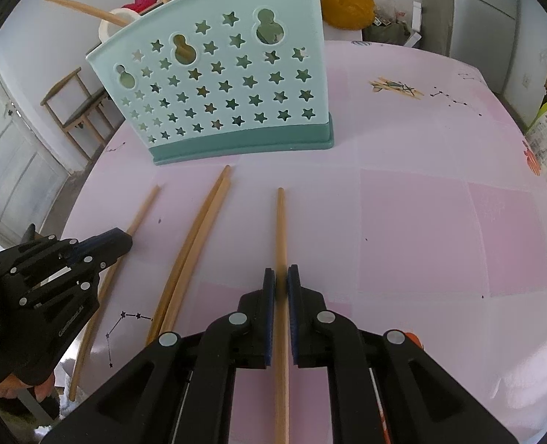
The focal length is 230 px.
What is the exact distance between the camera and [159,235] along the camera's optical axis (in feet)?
0.551

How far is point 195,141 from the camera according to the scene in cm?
18.8

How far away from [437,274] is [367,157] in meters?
0.105

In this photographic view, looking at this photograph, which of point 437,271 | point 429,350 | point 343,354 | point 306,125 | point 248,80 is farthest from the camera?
point 306,125

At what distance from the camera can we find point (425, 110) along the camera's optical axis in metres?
0.186

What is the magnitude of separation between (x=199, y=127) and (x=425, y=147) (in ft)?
0.654

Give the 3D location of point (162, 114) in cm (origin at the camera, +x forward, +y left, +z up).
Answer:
(16.3, 9.6, 9.2)

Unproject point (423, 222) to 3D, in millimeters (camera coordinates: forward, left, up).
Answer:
(130, -102, -1)

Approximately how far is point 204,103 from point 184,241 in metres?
0.107

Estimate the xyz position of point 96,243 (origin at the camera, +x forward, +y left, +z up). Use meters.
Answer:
(0.131, 0.133, -0.017)

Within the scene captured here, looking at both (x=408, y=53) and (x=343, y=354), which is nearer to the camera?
(x=343, y=354)

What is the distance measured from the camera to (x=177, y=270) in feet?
0.477

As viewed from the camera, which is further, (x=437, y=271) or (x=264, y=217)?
(x=264, y=217)

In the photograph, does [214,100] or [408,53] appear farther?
[408,53]

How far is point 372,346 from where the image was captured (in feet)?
0.216

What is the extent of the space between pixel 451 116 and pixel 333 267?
0.738 ft

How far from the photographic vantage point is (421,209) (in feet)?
0.443

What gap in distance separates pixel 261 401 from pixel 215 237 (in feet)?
0.369

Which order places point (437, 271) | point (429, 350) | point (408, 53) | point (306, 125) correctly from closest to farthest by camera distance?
point (429, 350)
point (437, 271)
point (306, 125)
point (408, 53)

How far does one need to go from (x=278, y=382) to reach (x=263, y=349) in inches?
2.25

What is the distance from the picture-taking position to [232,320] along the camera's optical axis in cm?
7.5

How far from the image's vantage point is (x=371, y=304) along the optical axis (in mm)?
114

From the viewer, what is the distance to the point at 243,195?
0.171 meters
